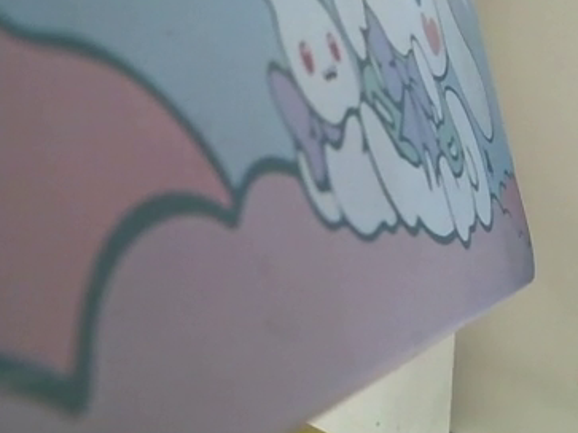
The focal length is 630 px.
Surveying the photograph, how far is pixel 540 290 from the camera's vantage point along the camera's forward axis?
24.88 inches

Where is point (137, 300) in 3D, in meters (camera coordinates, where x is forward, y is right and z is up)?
(0.057, -0.014, -0.008)

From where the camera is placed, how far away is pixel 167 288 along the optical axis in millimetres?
60

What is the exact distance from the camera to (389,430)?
1.463 ft

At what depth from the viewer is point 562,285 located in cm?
62.4

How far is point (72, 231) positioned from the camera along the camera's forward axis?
5.2 cm

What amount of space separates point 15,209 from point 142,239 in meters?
0.013

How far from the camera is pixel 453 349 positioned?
2.031ft

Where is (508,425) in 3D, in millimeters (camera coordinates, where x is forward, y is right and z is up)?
(667, 223, -215)

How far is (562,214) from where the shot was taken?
2.017ft

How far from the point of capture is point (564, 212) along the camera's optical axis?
61.4cm

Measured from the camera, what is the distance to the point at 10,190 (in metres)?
0.048

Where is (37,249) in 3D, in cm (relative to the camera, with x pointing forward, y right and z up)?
(4.9, -2.1, -0.3)
